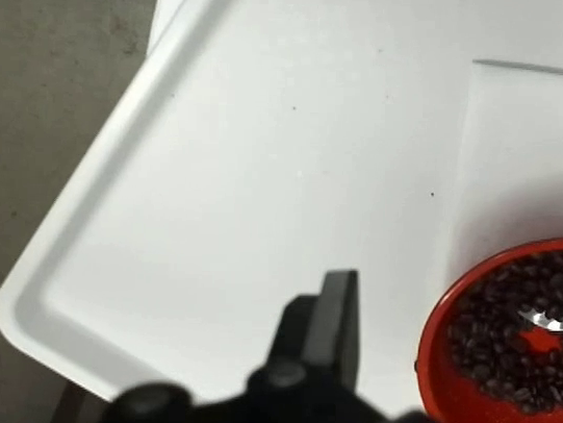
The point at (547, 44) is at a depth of 40 cm.
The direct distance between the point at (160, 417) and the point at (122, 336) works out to 45 cm.
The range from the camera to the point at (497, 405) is 47 cm.
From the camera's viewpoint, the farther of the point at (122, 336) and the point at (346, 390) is the point at (122, 336).
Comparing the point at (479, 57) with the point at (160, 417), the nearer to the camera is the point at (160, 417).
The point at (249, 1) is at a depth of 43 cm.
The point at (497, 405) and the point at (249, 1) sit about 29 cm from each other.
